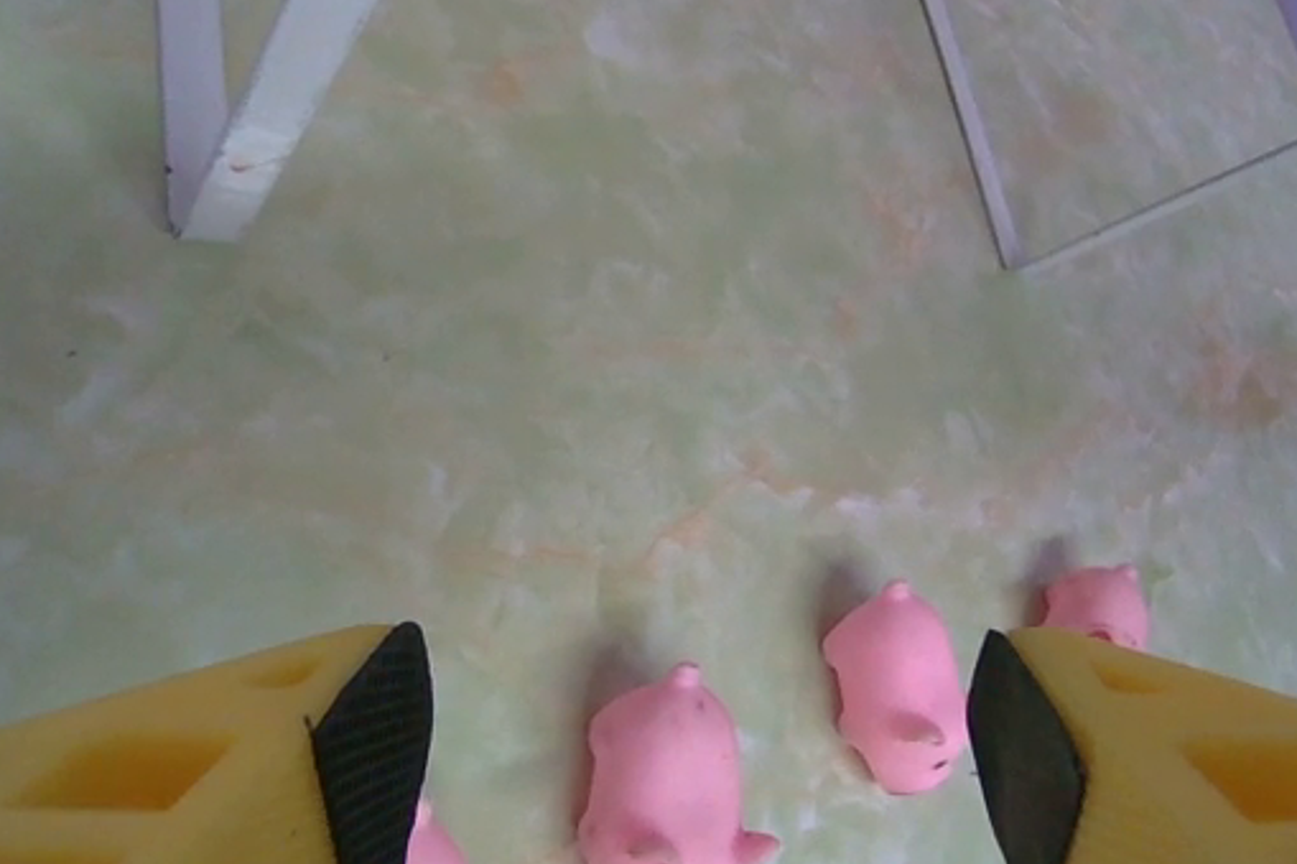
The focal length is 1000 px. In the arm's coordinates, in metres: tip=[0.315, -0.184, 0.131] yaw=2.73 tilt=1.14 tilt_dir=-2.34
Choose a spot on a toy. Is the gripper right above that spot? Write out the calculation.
Toy: pixel (668, 842)
Spot straight below the gripper: (310, 719)
Error right in the image: about 0.062 m
Error up in the image: about -0.018 m
Image right, in the arm's axes = (cos(yaw), sin(yaw)) = (cos(2.73), sin(2.73)) = (-0.916, 0.400)
Image up, in the arm's axes = (-sin(yaw), cos(yaw)) = (-0.400, -0.916)
Move = error right * image right + error up * image up = 0.062 * (-0.916, 0.400) + (-0.018) * (-0.400, -0.916) = (-0.050, 0.041) m
Target = tip + move = (0.315, -0.184) + (-0.050, 0.041) = (0.265, -0.143) m
Distance to move = sqrt((-0.050)^2 + 0.041^2) = 0.065 m
Lined up (within 0.02 m)? 0.065 >= 0.02, so no
